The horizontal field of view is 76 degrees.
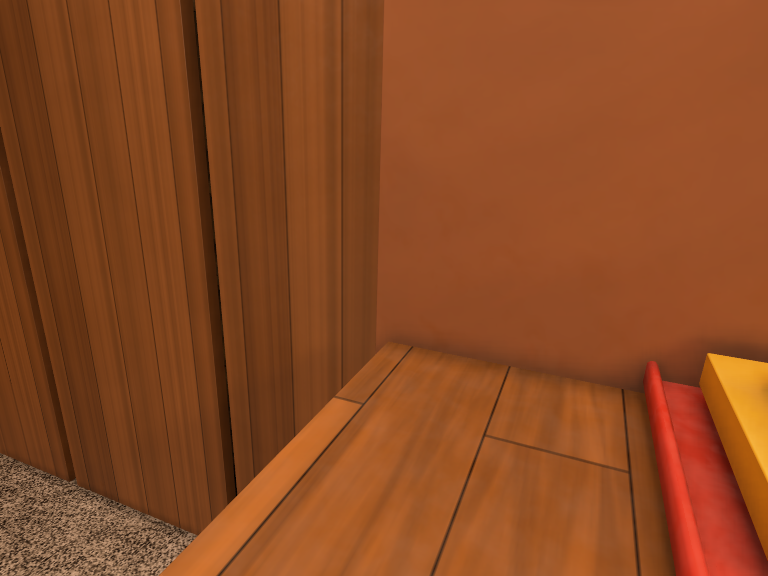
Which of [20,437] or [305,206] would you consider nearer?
[305,206]

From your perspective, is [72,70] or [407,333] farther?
[72,70]

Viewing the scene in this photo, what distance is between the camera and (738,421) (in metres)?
0.416

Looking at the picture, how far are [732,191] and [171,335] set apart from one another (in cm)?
130.9

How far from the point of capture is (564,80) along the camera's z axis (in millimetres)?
543

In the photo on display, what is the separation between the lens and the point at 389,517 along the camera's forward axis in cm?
40.7

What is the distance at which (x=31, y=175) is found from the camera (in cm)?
140.3

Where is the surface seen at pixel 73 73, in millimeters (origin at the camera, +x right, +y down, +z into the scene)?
(-780, -539, 1231)

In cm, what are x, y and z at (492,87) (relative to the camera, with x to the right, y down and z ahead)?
(12.7, -23.5, 57.3)

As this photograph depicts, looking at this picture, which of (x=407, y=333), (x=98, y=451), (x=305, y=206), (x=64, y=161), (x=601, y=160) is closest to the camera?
(x=601, y=160)

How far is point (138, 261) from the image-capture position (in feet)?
4.385

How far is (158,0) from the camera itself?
3.528 ft

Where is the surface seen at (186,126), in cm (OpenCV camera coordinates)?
(-46.1, -37.7, 114.4)

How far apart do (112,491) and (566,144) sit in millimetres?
1863

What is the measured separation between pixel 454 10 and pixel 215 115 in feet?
2.340

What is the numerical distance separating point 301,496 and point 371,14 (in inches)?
33.17

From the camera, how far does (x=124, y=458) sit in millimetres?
1634

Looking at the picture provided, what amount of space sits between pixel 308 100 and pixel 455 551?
0.888 m

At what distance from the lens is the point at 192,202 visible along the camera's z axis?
120.3 cm

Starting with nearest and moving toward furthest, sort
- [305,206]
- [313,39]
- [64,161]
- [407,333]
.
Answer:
[407,333]
[313,39]
[305,206]
[64,161]

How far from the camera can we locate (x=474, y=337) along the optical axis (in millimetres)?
674

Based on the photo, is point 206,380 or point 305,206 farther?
point 206,380

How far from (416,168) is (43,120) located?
3.986 ft
